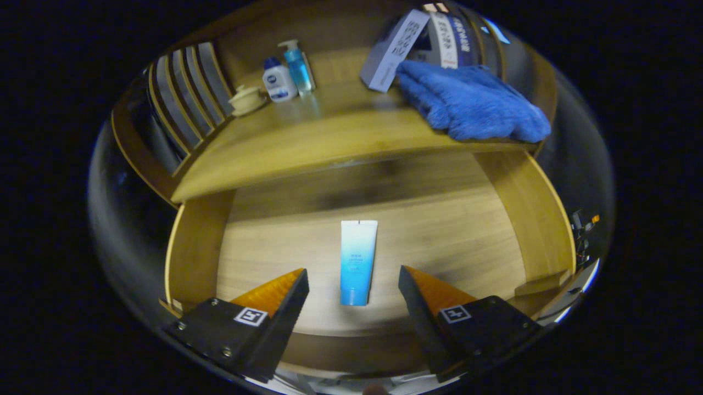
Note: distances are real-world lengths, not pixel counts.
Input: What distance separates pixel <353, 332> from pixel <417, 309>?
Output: roughly 15.2 centimetres
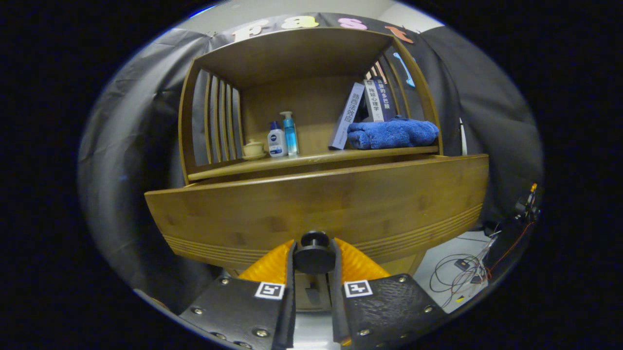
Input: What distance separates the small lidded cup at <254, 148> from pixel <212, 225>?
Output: roughly 39.6 centimetres
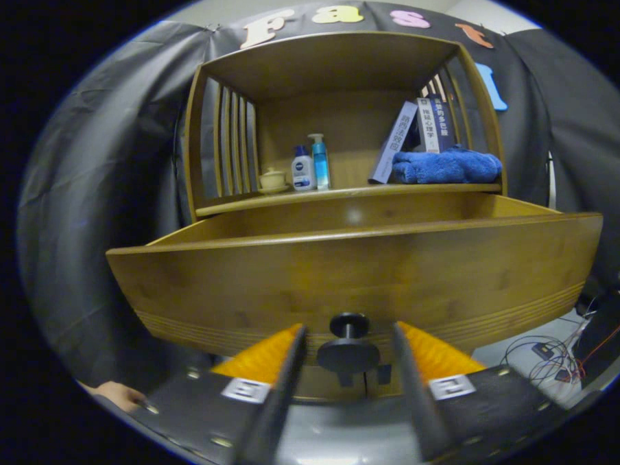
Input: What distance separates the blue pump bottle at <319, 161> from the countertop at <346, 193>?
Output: roughly 28.1 centimetres
